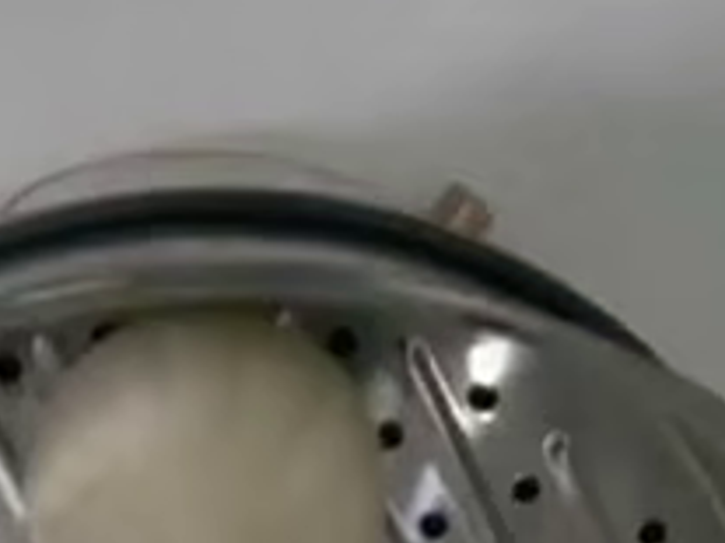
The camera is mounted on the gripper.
[request] What is the depth separation between the cream-white domed bun at 197,485 and the surface at 5,183, the farther of the two? (in m)
[reply] 0.161
[request] Not the pixel distance, the real one: how far is the surface at 604,204 from the cream-white domed bun at 197,485? (in m)
[reply] 0.242
[request] Depth check: is the surface at 716,43 in front of the surface at 635,453 from the camera's point of view?
[reply] No.
